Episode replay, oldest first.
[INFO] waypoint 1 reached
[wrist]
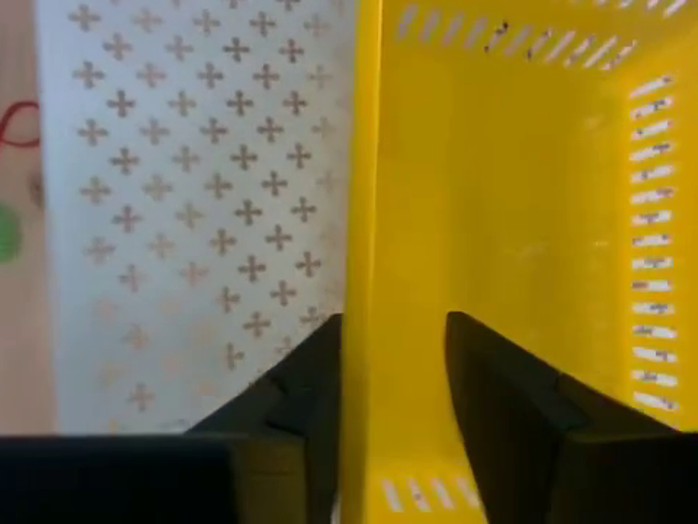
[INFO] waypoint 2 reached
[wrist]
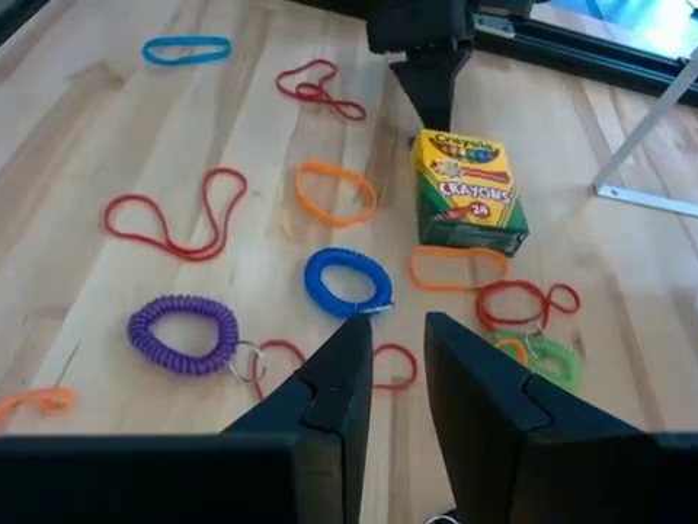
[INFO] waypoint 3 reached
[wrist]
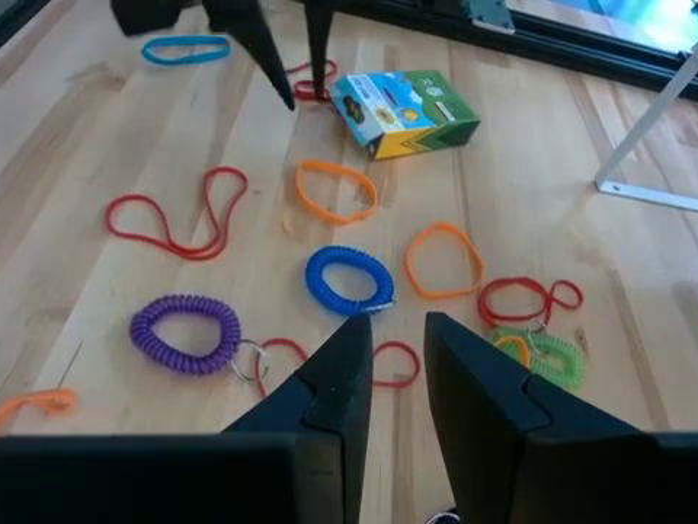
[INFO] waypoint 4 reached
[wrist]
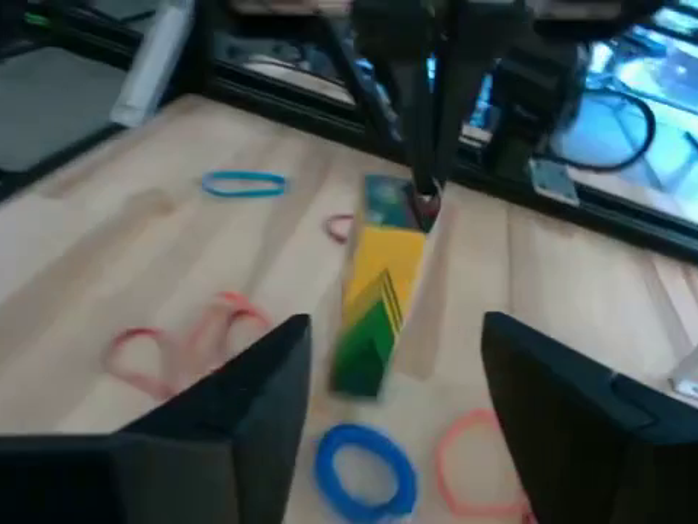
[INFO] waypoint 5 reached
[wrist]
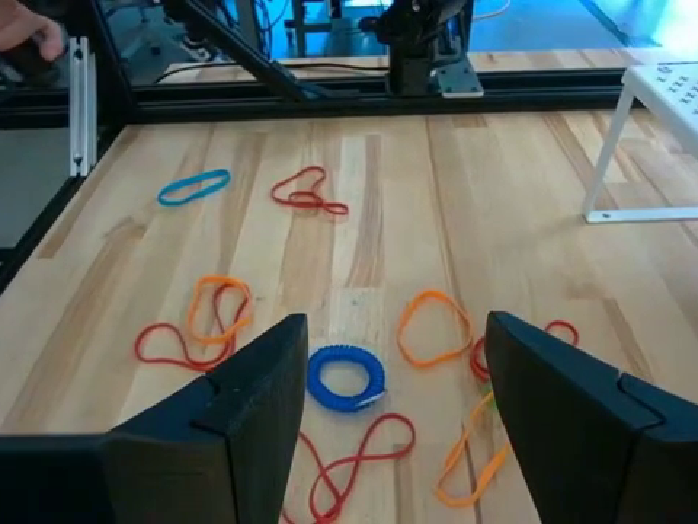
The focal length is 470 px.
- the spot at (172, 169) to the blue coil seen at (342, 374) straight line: 320mm
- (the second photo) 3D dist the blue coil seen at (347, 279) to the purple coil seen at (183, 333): 101mm
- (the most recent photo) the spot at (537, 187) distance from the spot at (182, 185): 357mm
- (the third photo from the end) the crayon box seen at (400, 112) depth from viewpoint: 369mm
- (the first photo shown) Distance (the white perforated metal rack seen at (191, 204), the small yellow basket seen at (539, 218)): 129mm
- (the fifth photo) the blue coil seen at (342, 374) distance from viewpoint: 322mm
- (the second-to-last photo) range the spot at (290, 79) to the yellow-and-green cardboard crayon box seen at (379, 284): 470mm
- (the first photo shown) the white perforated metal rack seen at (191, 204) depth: 133mm
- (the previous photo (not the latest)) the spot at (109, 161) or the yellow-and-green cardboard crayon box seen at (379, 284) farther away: The spot at (109, 161)
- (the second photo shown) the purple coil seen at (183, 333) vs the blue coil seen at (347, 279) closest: The purple coil
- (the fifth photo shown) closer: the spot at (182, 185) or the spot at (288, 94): The spot at (182, 185)
